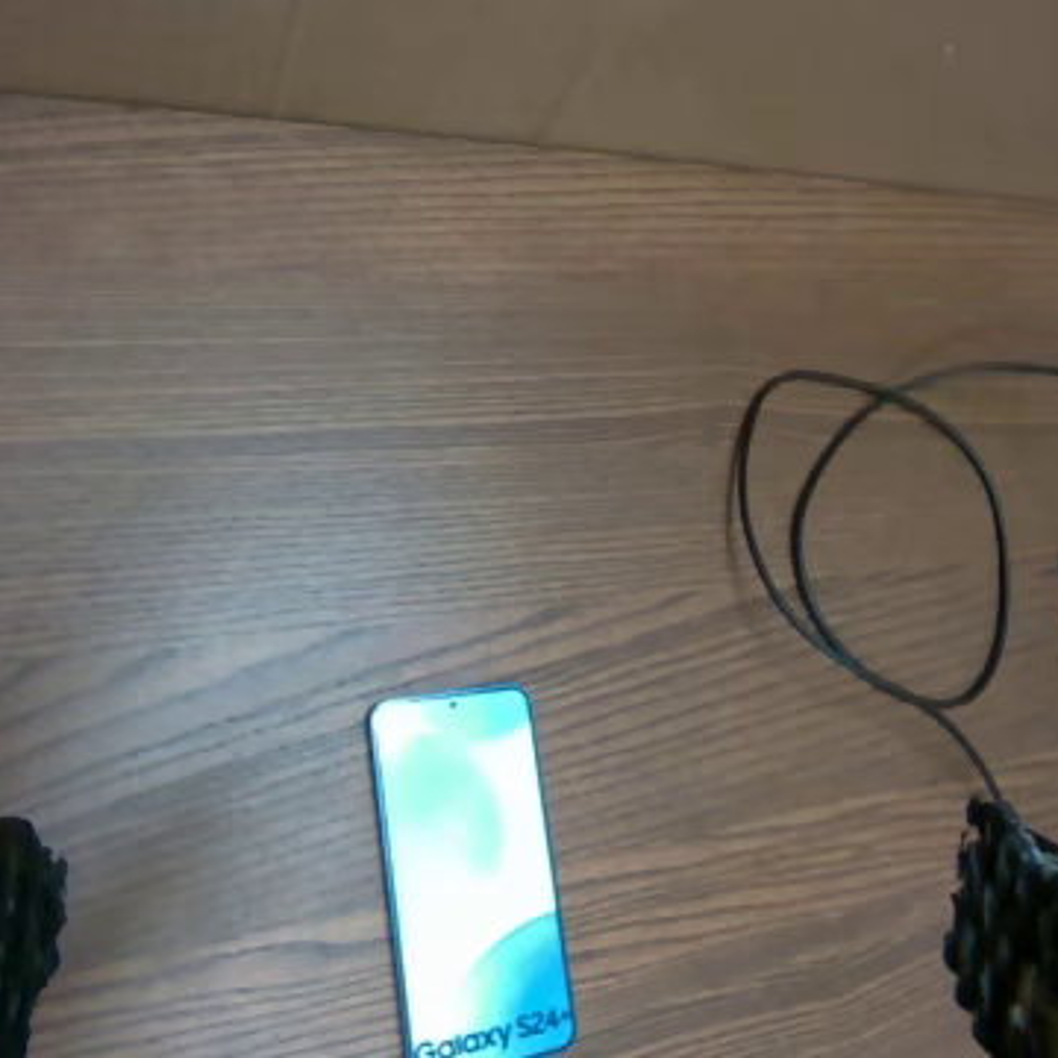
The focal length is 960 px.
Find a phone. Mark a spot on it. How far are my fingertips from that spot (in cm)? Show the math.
Where the fingertips would meet: at (507, 868), depth ≈ 9.5 cm
Phone: at (486, 985), depth ≈ 40.7 cm
Forward = object depth - fingertip depth = 40.7 - 9.5 = 31.2 cm
Right of the fingertips ≈ -1.2 cm
Down from the fingertips ≈ 16.1 cm
Straight-line distance = sqrt(forward^2 + right^2 + down^2) = sqrt(31.2^2 + (-1.2)^2 + 16.1^2) = 35.1 cm
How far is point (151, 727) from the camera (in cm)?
38.8
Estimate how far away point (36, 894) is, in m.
0.094
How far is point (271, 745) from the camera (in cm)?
40.5
